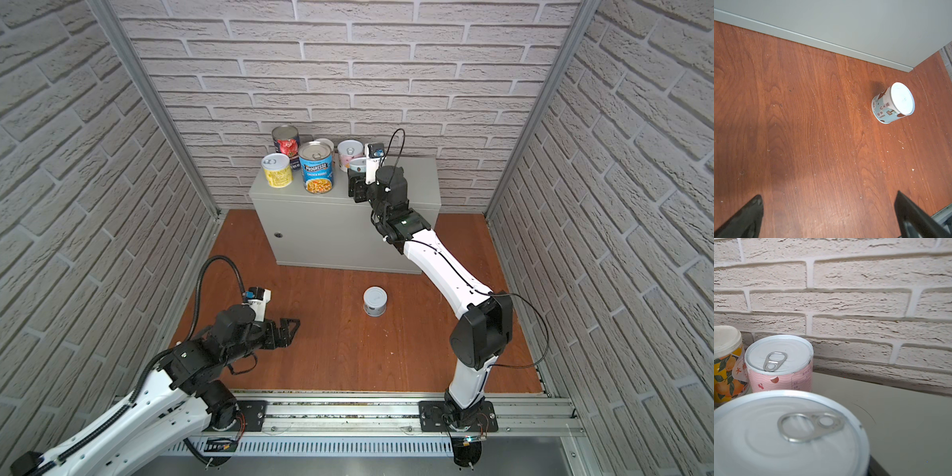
**Question:** Need depth of point (900, 352) from the camera.
**Answer:** It's 14.9 inches away.

**Question:** Need depth of point (859, 311) from the camera.
**Answer:** It's 13.4 inches away.

**Question:** Need depth of point (806, 343) from the camera.
**Answer:** It's 7.6 inches away.

**Question:** Need depth of the orange-fruit tin near (716, 364) from the camera.
**Answer:** It's 5.8 inches away.

**Question:** Need depth of point (747, 400) from the camera.
**Answer:** It's 3.5 inches away.

**Question:** Need depth of point (868, 357) from the camera.
**Answer:** It's 15.3 inches away.

**Question:** Of point (916, 296) and point (788, 346), which sits deeper in the scene?
**Answer:** Point (916, 296), by depth.

**Question:** Distance of the orange-fruit tin near (716, 364) relative to point (916, 296)?
**Answer:** That's roughly 12.6 inches.

